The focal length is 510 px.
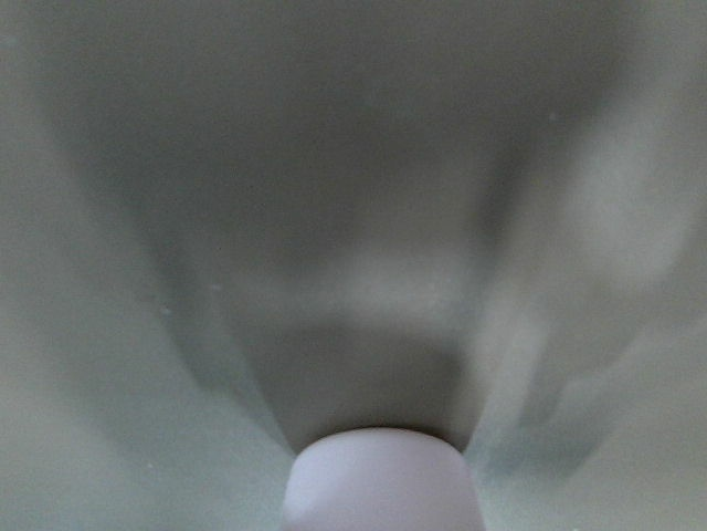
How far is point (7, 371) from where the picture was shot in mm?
132

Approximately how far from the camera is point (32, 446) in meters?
0.166

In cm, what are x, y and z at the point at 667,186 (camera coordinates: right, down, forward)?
(5.4, -1.3, 8.7)

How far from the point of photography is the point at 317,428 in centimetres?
15.5

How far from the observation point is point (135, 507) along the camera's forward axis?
0.208m

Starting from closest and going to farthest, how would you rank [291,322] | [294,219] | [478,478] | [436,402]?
[294,219] < [291,322] < [436,402] < [478,478]

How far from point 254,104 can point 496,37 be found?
36 mm

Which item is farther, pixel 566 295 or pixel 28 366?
pixel 28 366

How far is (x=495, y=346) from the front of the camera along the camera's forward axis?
12.3 centimetres

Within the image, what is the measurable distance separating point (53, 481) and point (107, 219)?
0.480 feet

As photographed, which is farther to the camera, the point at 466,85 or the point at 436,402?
the point at 436,402

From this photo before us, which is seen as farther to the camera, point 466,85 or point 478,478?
point 478,478

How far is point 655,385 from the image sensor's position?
135 millimetres

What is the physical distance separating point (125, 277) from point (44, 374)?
0.168 feet

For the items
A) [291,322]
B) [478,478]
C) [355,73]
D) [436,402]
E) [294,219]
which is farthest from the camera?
[478,478]

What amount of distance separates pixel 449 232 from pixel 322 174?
0.088 ft

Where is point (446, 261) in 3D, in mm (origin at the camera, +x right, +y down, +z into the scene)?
(18, 0, 101)

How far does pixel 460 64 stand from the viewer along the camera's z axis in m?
0.072

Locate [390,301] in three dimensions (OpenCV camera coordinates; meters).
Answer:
(0.008, 0.008, 0.111)

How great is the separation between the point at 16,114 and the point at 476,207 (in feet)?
0.250

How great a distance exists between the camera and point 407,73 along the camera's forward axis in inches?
2.88

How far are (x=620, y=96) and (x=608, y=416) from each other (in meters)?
0.106

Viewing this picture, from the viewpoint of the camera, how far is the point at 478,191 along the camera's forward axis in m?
0.089
